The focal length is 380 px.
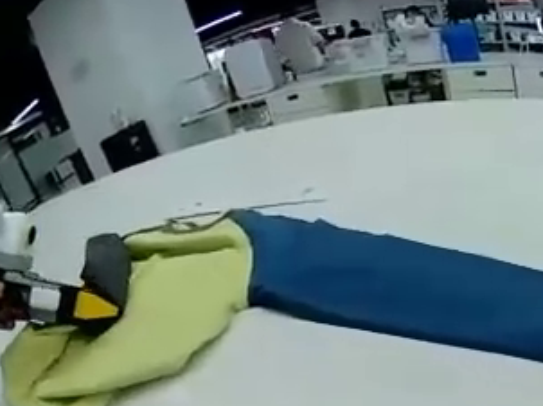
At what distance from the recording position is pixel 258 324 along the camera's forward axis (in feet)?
0.967

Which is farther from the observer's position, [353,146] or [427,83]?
[427,83]

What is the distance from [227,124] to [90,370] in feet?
11.063

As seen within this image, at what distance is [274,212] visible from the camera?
50.6 cm

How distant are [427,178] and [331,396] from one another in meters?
0.347

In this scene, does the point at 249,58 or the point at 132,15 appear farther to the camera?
the point at 132,15

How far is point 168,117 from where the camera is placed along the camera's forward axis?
3.050 meters

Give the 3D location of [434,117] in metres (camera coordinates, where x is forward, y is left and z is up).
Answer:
(0.757, -0.342, 0.201)

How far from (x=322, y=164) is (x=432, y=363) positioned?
46.6 centimetres

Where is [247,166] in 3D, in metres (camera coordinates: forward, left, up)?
(0.767, 0.048, 0.076)

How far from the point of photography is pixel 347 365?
0.738 feet

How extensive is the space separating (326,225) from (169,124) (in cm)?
287.9

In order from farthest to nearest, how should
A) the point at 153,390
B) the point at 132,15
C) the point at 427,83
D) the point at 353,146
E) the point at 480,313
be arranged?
the point at 427,83, the point at 132,15, the point at 353,146, the point at 153,390, the point at 480,313

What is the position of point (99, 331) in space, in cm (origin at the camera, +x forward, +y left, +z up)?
(34.5, 17.9, -12.3)

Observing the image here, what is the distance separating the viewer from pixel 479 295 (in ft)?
0.803

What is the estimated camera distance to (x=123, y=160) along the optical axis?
9.468 feet

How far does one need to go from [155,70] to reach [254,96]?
3.362 ft

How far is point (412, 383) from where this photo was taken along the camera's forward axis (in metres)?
0.195

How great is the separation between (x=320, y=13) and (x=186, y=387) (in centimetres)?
667.5

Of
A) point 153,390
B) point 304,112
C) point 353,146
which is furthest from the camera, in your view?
point 304,112

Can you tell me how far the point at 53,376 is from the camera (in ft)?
0.922

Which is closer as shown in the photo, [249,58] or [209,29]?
[249,58]

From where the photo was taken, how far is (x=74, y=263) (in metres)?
0.618
